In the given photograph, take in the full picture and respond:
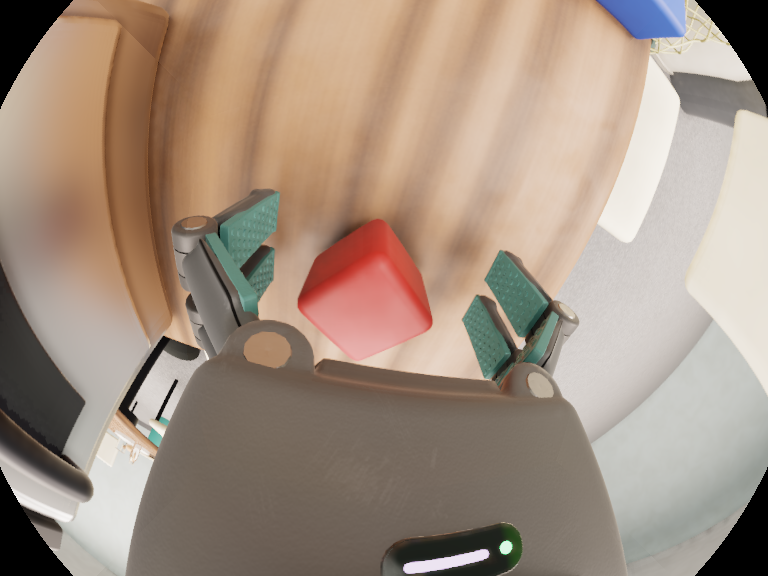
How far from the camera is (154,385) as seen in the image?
1693mm

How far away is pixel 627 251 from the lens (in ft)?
3.085

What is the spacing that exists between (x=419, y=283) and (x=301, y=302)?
57 millimetres

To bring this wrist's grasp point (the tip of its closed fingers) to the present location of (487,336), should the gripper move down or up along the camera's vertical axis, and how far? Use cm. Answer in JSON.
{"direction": "down", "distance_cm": 3.7}

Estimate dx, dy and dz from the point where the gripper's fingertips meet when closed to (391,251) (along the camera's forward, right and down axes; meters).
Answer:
(-0.025, 0.003, -0.002)

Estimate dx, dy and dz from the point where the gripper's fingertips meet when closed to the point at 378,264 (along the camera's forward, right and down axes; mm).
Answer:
(-35, -2, 4)

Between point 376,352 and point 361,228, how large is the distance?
0.062m

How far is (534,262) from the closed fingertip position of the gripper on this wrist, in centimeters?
10.1

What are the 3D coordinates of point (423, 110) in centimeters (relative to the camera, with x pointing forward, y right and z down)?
(9.9, 1.9, -8.4)

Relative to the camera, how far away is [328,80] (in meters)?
0.090

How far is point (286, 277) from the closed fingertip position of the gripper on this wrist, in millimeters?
65

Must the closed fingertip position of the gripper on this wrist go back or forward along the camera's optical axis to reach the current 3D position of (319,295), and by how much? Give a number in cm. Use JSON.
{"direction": "back", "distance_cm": 2.7}

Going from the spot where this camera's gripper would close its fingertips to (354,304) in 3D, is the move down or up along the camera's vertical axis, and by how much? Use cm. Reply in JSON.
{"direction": "down", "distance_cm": 1.9}

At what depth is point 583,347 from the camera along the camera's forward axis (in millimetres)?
1366

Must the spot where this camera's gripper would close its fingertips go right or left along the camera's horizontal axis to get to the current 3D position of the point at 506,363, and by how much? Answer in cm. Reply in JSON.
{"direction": "right", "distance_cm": 5.7}

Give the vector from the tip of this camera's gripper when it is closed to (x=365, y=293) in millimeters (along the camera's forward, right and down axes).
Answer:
(-28, -7, 15)

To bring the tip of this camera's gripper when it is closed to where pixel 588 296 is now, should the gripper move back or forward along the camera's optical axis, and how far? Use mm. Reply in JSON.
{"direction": "forward", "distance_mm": 980}

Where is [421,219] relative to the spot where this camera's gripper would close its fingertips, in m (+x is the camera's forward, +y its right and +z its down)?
(0.004, 0.020, -0.024)

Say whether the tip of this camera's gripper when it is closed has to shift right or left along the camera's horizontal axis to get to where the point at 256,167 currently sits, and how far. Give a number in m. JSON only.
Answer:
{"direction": "left", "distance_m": 0.067}
